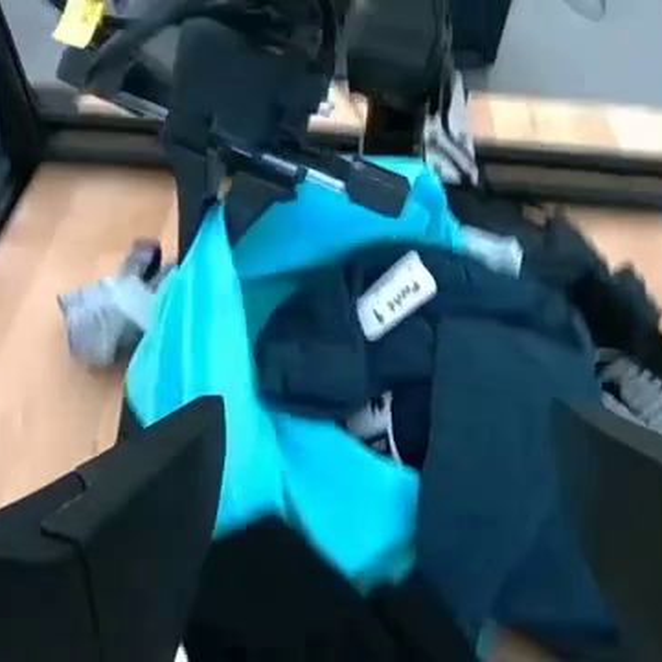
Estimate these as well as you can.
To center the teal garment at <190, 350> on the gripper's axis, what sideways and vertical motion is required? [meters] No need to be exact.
0.09 m to the left and 0.07 m down.
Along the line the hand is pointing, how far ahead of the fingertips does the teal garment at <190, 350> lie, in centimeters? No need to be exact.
20 cm.
